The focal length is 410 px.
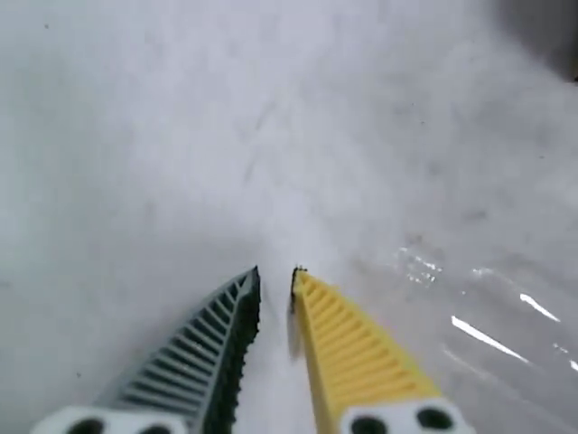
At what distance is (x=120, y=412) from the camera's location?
75mm

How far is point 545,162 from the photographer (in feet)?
0.48

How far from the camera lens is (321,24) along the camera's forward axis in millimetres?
158

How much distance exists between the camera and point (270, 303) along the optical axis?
14.3cm

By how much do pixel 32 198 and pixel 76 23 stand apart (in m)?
0.07

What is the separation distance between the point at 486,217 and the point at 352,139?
5.5 centimetres

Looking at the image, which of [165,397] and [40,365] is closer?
[165,397]

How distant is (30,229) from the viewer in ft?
0.50

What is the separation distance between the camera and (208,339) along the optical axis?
9.9 centimetres

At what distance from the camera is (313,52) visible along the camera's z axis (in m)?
0.16

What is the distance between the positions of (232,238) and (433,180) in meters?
0.07

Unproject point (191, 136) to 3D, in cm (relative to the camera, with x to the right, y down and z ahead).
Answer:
(-3.7, -3.2, 15.4)

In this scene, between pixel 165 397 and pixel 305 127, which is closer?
pixel 165 397

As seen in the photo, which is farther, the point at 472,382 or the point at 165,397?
the point at 472,382

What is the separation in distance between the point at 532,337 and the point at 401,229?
57 mm

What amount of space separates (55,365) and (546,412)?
16.9cm

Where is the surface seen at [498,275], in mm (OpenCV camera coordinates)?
(72, 18, 142)

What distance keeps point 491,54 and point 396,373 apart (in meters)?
0.13

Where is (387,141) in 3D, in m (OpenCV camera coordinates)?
(0.036, -0.029, 0.150)

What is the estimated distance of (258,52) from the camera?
15.7 cm

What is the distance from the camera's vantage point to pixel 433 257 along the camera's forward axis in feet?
0.47
